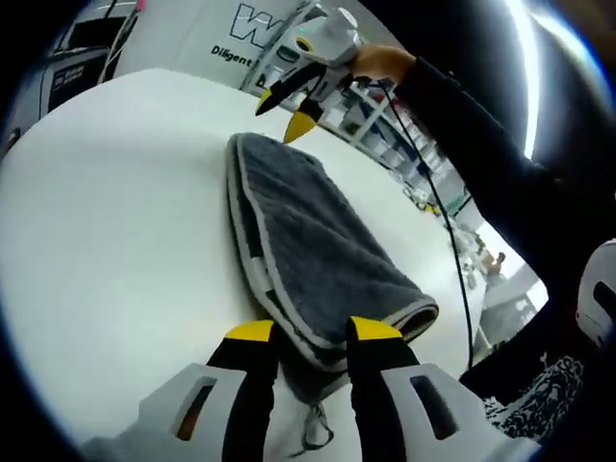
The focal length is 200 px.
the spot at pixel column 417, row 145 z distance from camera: 3007 mm
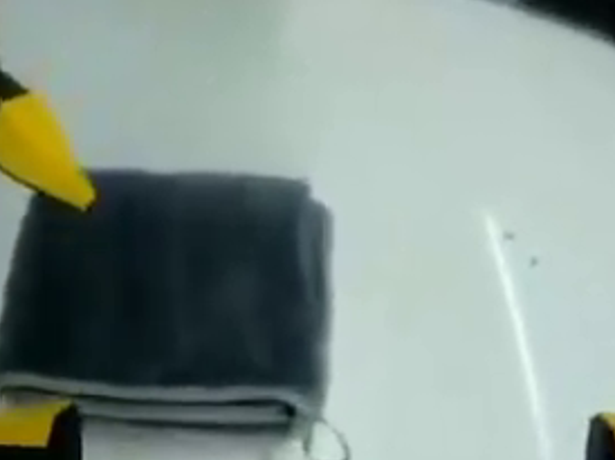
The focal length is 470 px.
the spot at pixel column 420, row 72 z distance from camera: 519 mm
